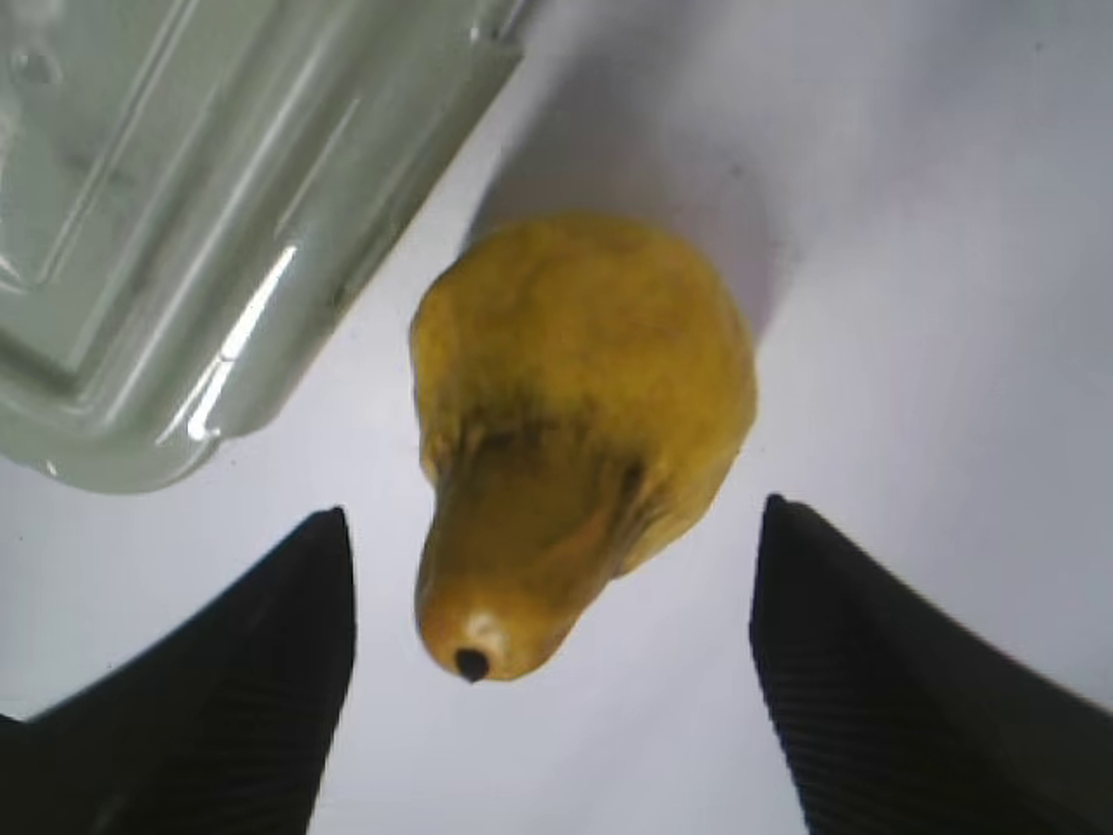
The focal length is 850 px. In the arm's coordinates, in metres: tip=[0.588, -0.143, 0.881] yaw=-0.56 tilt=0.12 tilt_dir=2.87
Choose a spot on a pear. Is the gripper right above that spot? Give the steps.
Pear: at (592, 383)
Going straight down, the gripper lands at: (553, 560)
Error right in the image ~ 0.004 m
Error up in the image ~ 0.017 m
Image right, in the arm's axes = (cos(yaw), sin(yaw)) = (cos(-0.56), sin(-0.56)) = (0.847, -0.531)
Image up, in the arm's axes = (-sin(yaw), cos(yaw)) = (0.531, 0.847)
Move = error right * image right + error up * image up = 0.004 * (0.847, -0.531) + 0.017 * (0.531, 0.847) = (0.012, 0.012) m
Goal = tip + move = (0.588, -0.143) + (0.012, 0.012) = (0.600, -0.131) m
Distance to move = sqrt(0.012**2 + 0.012**2) = 0.017 m
Lined up (within 0.02 m)? 0.017 < 0.02, so yes
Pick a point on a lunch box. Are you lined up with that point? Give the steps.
Lunch box: at (192, 225)
Going straight down, the gripper lands at: (553, 560)
Error right in the image ~ -0.059 m
Error up in the image ~ 0.040 m
Image right, in the arm's axes = (cos(yaw), sin(yaw)) = (cos(-0.56), sin(-0.56)) = (0.847, -0.531)
Image up, in the arm's axes = (-sin(yaw), cos(yaw)) = (0.531, 0.847)
Move = error right * image right + error up * image up = -0.059 * (0.847, -0.531) + 0.040 * (0.531, 0.847) = (-0.029, 0.065) m
Goal = tip + move = (0.588, -0.143) + (-0.029, 0.065) = (0.559, -0.078) m
Distance to move = sqrt((-0.029)**2 + 0.065**2) = 0.071 m
Lined up (within 0.02 m)? 0.071 >= 0.02, so no
